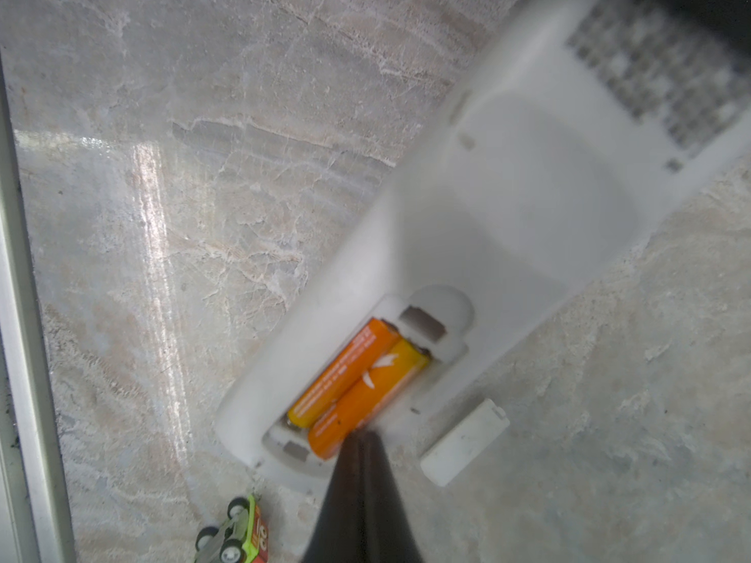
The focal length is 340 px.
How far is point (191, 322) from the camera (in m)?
0.19
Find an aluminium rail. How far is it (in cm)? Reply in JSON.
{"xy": [4, 269], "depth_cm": 17.0}
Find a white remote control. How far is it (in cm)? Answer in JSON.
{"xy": [508, 205], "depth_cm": 6.6}
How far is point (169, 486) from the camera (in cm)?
19.2
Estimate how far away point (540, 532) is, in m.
0.24
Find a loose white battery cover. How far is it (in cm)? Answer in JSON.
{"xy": [465, 441], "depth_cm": 21.6}
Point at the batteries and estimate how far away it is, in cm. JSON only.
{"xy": [359, 375], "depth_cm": 8.5}
